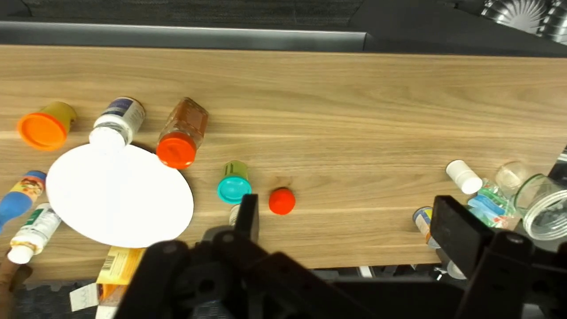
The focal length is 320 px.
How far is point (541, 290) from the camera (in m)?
0.113
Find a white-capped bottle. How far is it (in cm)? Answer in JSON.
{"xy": [30, 239], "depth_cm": 47.0}
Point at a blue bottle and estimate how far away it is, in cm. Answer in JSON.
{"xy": [18, 200], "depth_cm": 44.6}
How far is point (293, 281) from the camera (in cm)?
8.6
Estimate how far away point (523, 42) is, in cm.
62.8
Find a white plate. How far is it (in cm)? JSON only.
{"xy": [121, 197], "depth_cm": 53.5}
